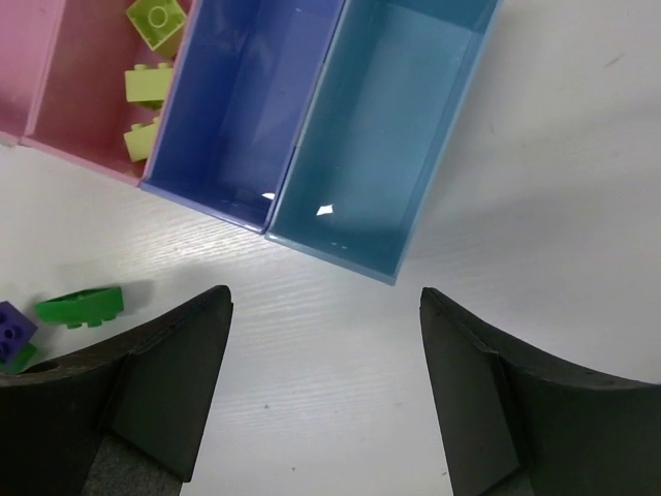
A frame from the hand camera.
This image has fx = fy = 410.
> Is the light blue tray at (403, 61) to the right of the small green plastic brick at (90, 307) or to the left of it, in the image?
Right
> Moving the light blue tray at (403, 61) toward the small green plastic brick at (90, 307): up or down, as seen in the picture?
Down
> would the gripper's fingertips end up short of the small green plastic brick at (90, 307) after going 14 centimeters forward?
No
